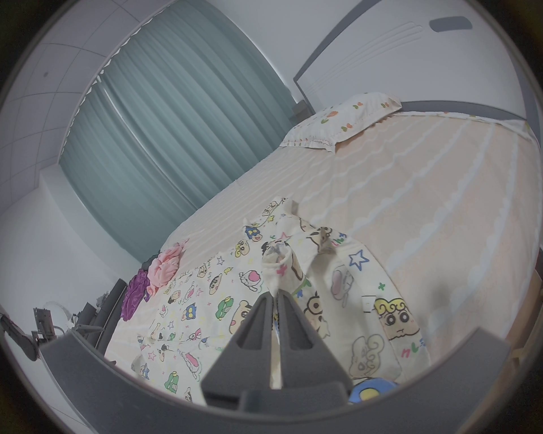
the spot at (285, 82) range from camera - 117.4 cm
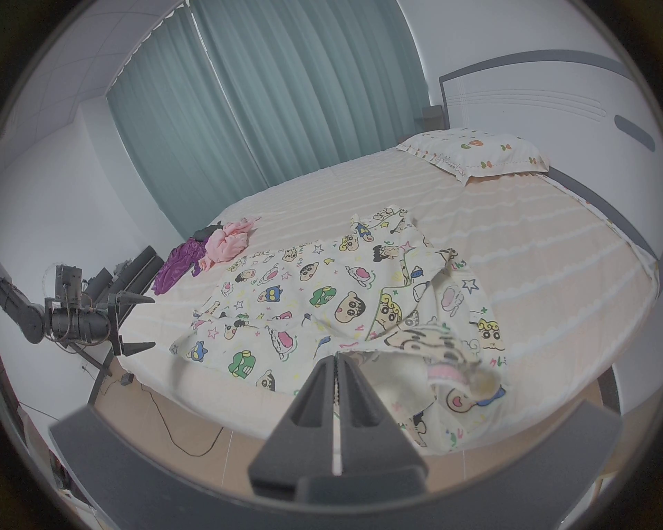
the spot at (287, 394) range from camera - 19.2 cm
